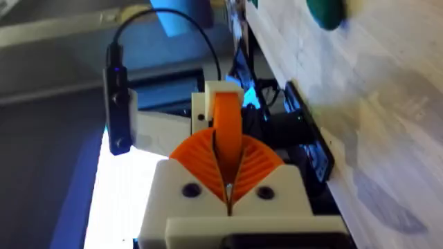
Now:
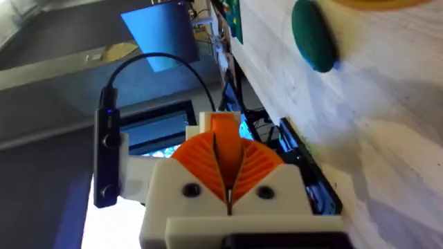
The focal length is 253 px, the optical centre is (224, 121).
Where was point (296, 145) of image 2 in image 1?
[299, 107]
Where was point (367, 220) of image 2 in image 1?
[355, 174]
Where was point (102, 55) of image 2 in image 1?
[115, 17]
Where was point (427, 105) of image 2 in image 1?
[418, 58]
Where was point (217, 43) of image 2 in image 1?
[232, 10]
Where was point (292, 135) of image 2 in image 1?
[296, 97]
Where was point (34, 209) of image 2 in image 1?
[50, 161]
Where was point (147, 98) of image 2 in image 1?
[159, 63]
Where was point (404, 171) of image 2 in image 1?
[391, 124]
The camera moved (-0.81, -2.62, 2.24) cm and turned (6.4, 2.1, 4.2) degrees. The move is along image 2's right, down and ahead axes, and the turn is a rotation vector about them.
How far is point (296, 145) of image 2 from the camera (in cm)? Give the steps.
Same point in image 1: (299, 107)
Lens distortion: small
Corrected for the turn = (299, 107) rotated by (-6.4, -2.1, -4.2) degrees = (289, 130)
Disparity in y = 130 - 145 = -15 px
Pixels from centre = 130 - 121 = 9 px
Depth = (focal length * move down - pixels from centre * move ahead) / disparity = (253 * (-2.62) - 9 * 2.24) / (-15) = (-662.86 - 20.16) / (-15) = -683.02 / (-15) = 45.5 cm
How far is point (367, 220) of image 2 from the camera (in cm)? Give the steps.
Same point in image 1: (355, 174)
Lens distortion: small
Corrected for the turn = (355, 174) rotated by (-6.4, -2.1, -4.2) degrees = (351, 193)
Disparity in y = 193 - 220 = -27 px
Pixels from centre = 193 - 121 = 72 px
Depth = (focal length * move down - pixels from centre * move ahead) / disparity = (253 * (-2.62) - 72 * 2.24) / (-27) = (-662.86 - 161.28) / (-27) = -824.14 / (-27) = 30.5 cm
